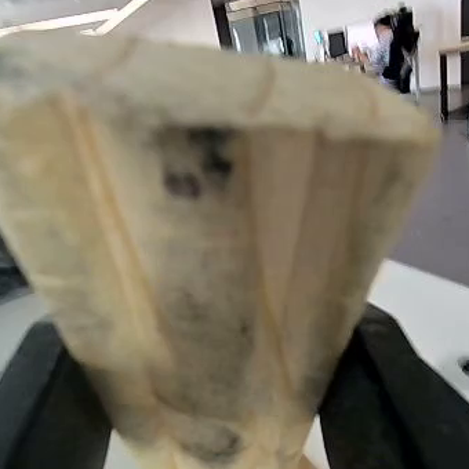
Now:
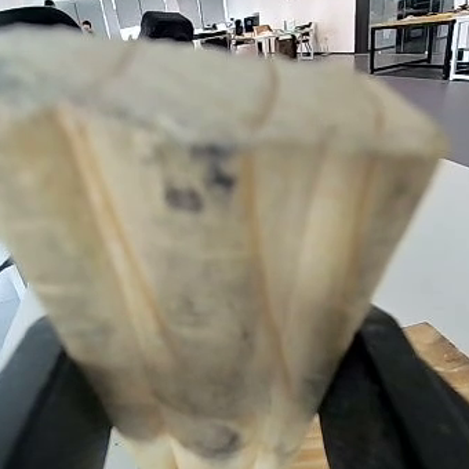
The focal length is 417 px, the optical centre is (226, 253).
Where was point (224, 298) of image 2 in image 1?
moved
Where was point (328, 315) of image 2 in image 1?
on the gripper
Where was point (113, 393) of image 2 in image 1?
on the gripper
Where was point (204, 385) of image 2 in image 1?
on the gripper
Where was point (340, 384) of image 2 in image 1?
on the gripper
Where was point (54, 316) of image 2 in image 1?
on the gripper
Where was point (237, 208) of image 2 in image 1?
moved
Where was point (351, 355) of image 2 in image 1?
on the gripper
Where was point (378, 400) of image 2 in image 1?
on the gripper
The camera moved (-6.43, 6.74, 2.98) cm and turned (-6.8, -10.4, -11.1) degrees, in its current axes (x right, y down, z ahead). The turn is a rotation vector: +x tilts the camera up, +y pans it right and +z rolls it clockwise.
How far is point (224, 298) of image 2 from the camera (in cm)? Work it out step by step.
Match in image 1: it moved, so can't triangulate
Depth ≈ 5.8 cm
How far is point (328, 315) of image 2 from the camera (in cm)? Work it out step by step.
Match in image 1: it moves with the camera, so can't triangulate
Depth ≈ 6.2 cm
